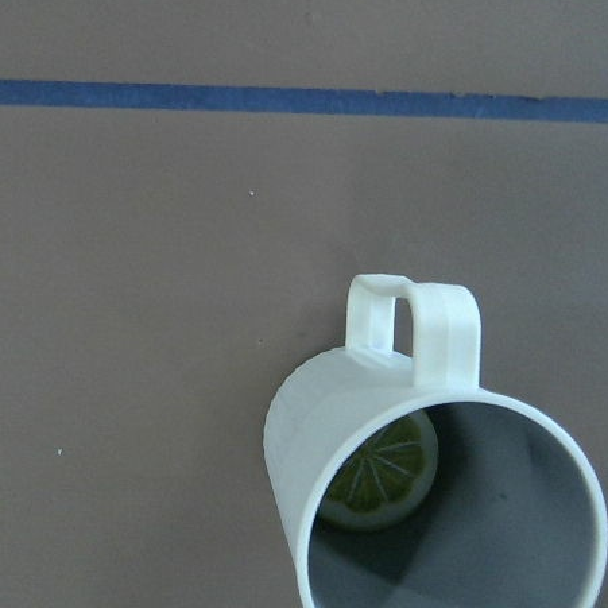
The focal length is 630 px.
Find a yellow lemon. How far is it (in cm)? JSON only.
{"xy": [378, 471], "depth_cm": 24.0}
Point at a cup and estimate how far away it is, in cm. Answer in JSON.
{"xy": [468, 502], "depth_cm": 22.7}
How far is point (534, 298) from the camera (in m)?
0.258
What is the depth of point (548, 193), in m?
0.256
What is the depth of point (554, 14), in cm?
25.1
